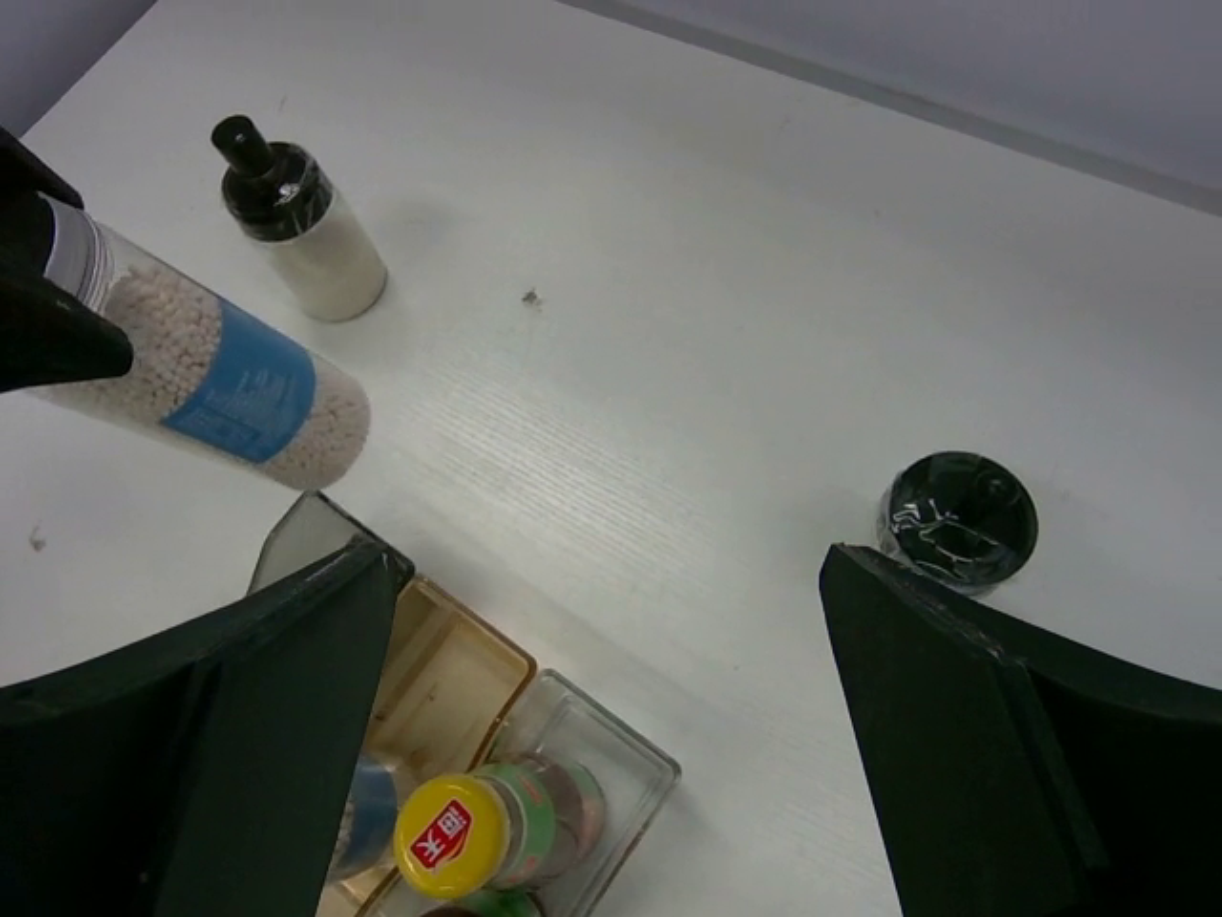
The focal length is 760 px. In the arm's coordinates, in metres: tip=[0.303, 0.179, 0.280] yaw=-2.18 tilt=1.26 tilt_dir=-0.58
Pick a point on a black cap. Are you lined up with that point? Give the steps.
Black cap: pixel (277, 191)
Where the gripper would land, going straight down: (660, 696)
Offset right in the picture ≈ -0.202 m
Offset up in the picture ≈ 0.261 m
Picture right, in the arm's axes = (cos(yaw), sin(yaw)) = (cos(-2.18), sin(-2.18)) = (-0.572, -0.820)
Picture up, in the arm's axes = (-sin(yaw), cos(yaw)) = (0.820, -0.572)
Move = offset right × picture right + offset up × picture up = -0.202 × (-0.572, -0.820) + 0.261 × (0.820, -0.572) = (0.330, 0.016) m
Goal = tip + move = (0.303, 0.179) + (0.330, 0.016) = (0.633, 0.195) m
Length of the move = √(0.330² + 0.016²) = 0.330 m
Lined up (within 0.02 m)? 0.330 ≥ 0.02, so no
